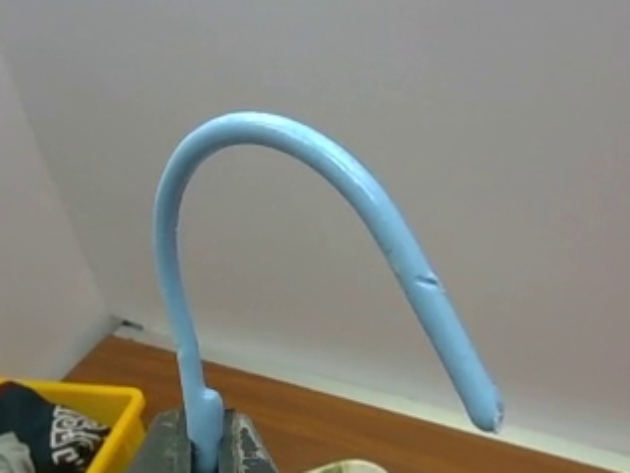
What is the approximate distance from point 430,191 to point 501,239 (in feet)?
0.237

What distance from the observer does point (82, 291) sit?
103.8 cm

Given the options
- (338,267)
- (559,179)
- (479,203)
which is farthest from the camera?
(338,267)

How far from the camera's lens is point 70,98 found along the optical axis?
34.06 inches

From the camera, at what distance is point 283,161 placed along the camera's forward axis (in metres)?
0.762

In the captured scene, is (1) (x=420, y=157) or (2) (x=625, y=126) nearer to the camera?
(2) (x=625, y=126)

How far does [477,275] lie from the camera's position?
0.722m

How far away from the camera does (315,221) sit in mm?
784

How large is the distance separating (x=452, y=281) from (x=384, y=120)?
0.164 meters

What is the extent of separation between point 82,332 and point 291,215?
41.4 centimetres

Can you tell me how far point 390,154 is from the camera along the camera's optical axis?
697 millimetres

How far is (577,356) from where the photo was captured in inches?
28.11

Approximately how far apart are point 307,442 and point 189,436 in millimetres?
705

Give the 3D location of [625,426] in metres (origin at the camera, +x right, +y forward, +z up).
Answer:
(0.279, 0.727, -0.173)

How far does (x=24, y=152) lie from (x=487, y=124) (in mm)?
564

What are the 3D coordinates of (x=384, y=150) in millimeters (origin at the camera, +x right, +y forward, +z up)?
(58, 697, 72)

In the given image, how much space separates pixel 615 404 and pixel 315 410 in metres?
0.296

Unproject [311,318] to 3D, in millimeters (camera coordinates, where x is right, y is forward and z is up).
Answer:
(-5, 865, -92)

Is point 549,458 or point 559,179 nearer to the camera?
point 559,179

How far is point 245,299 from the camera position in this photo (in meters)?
0.903

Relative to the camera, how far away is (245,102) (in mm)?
744

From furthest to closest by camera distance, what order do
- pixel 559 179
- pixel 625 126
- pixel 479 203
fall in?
1. pixel 479 203
2. pixel 559 179
3. pixel 625 126

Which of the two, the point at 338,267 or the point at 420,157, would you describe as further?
the point at 338,267
